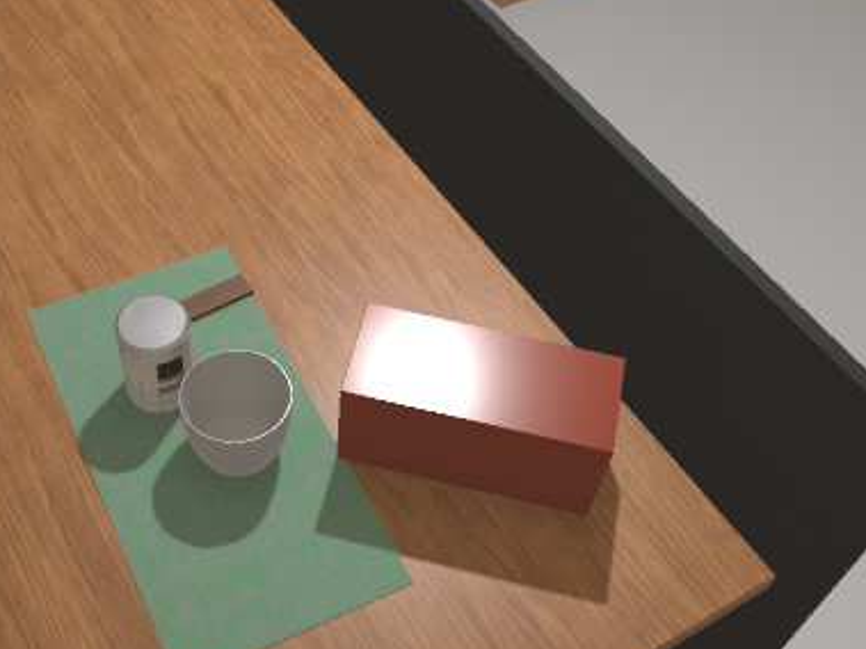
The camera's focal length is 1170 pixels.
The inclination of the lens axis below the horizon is 52 degrees.
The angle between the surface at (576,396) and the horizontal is 0 degrees.
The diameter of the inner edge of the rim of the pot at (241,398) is 10.6cm.
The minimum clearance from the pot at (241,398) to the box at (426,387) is 4.7cm.
